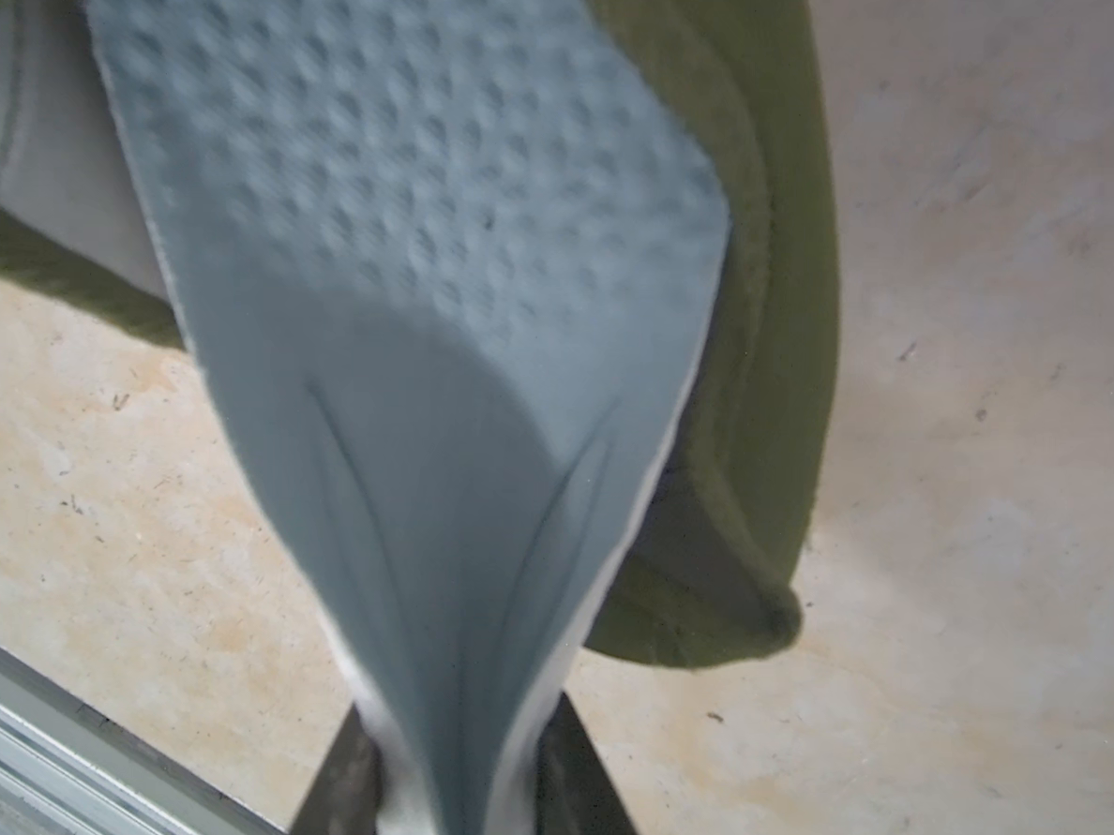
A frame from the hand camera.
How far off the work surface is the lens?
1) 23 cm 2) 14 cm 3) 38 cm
2)
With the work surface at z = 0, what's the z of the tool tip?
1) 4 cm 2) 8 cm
2)
